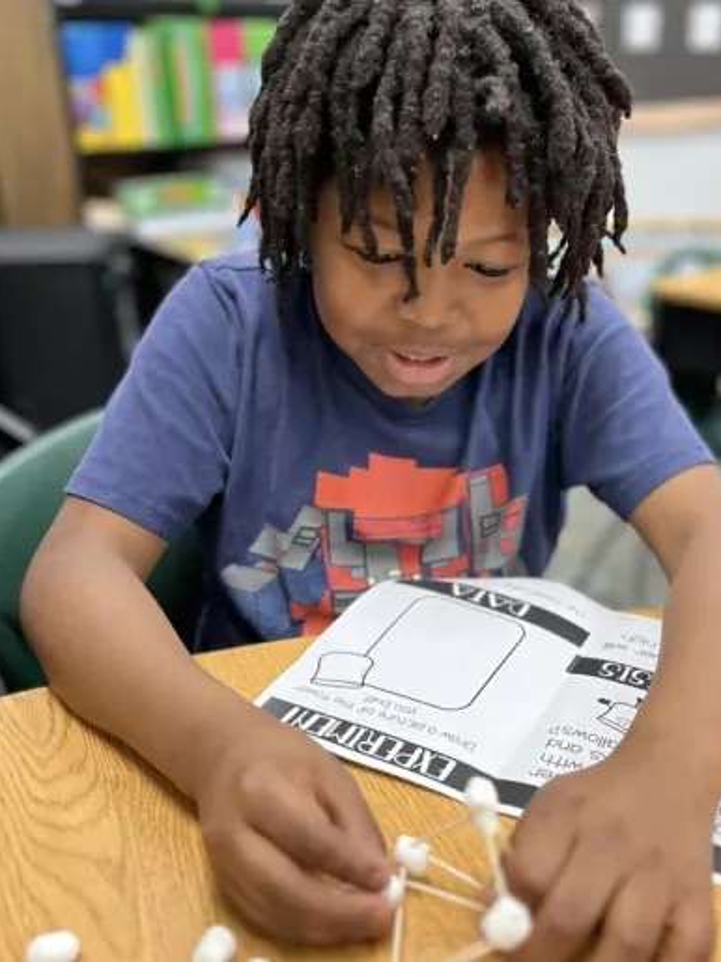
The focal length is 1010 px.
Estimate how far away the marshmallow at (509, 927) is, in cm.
43.0
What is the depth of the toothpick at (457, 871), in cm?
50.7
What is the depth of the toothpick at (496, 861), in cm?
47.0
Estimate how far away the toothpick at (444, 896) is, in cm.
49.4
